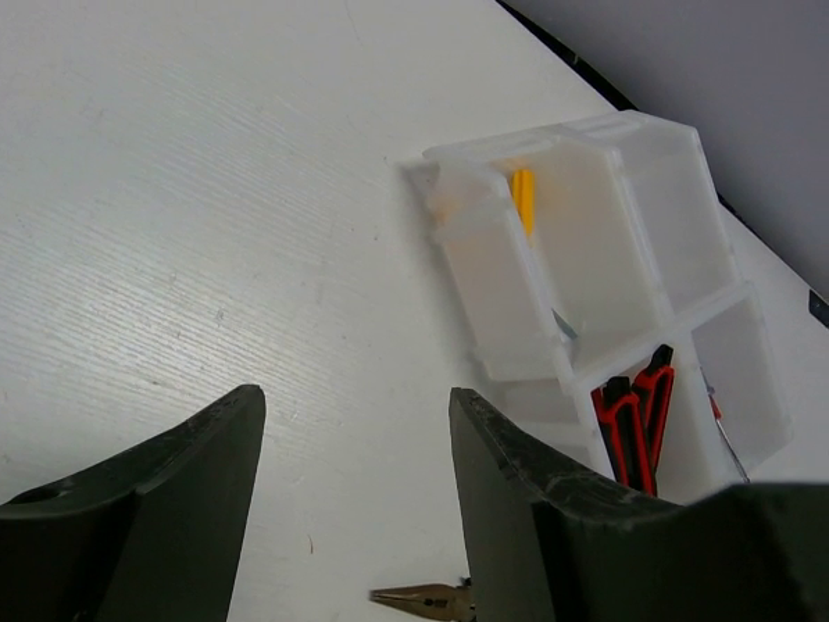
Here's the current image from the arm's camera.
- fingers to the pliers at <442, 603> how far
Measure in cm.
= 26
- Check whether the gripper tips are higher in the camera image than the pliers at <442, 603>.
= yes
